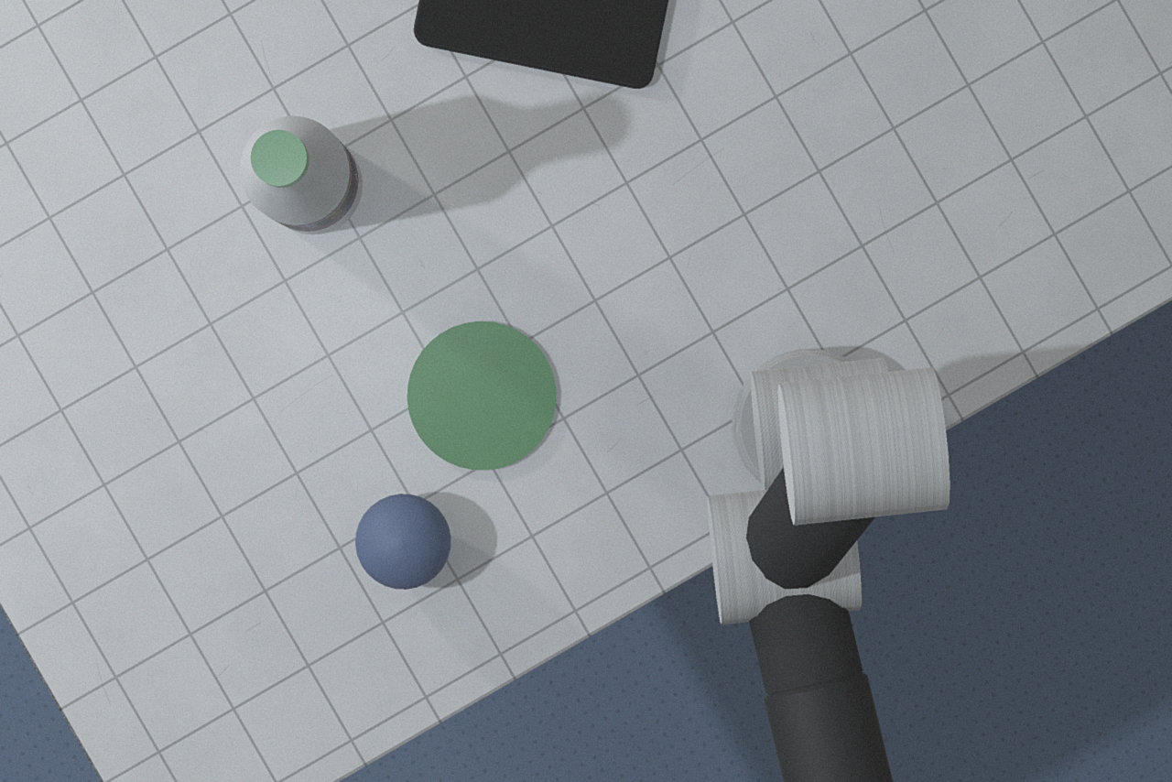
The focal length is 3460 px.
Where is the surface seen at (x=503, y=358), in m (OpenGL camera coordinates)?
(-0.050, 0.019, -2.071)

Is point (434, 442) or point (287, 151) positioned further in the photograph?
point (434, 442)

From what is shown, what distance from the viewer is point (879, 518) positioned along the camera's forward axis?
2908 millimetres

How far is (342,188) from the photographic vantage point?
193.7 cm

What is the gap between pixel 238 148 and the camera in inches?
81.73

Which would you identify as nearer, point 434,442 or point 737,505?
point 737,505

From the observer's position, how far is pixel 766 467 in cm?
189.5

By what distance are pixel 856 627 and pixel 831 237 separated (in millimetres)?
885

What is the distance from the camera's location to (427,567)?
2.027 metres

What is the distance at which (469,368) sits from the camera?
207.1 centimetres

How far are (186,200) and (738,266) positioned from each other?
1.095ft

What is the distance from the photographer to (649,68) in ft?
6.784

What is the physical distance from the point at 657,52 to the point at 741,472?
0.256 m

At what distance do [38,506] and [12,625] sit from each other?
0.073m

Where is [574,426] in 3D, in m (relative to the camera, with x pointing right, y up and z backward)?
(-0.007, -0.021, -2.075)

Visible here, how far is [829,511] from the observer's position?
1.645 metres

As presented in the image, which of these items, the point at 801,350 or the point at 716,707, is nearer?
the point at 801,350
